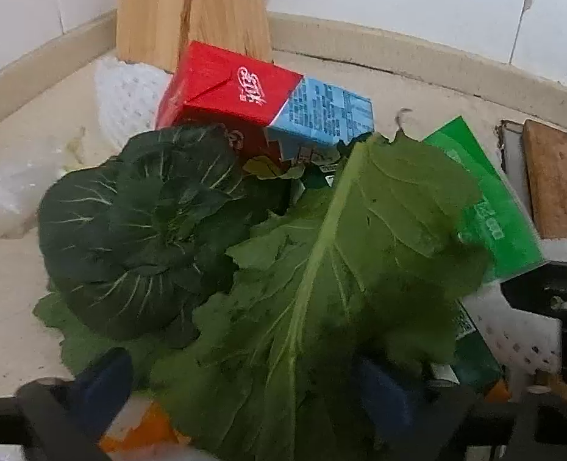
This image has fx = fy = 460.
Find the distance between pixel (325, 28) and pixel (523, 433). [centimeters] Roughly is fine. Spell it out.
forty-five centimetres

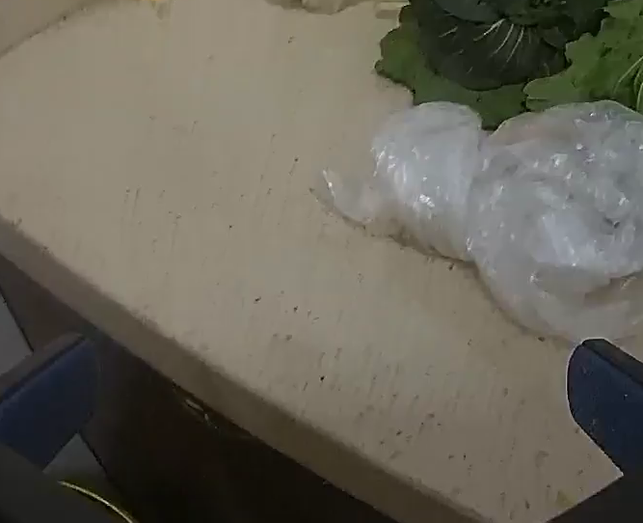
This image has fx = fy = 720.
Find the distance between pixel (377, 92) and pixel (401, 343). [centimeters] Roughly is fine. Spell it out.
fifteen centimetres

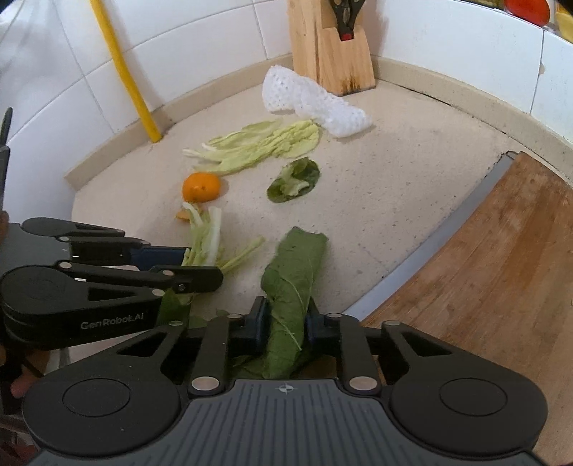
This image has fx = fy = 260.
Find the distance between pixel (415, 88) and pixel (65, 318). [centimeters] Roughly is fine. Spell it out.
forty-eight centimetres

